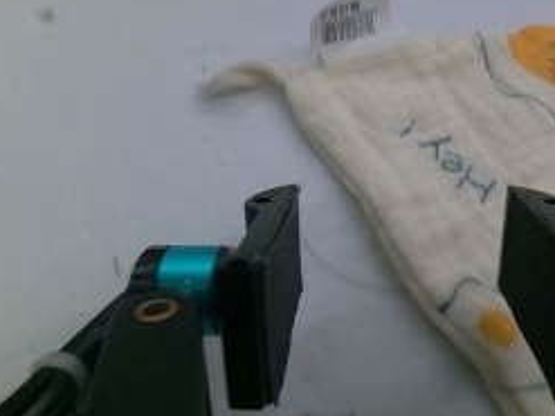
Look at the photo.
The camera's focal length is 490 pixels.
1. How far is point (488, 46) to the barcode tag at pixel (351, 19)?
5.1cm
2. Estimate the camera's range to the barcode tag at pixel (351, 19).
17.2cm
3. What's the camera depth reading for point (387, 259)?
12.1cm
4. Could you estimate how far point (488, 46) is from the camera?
16.8cm
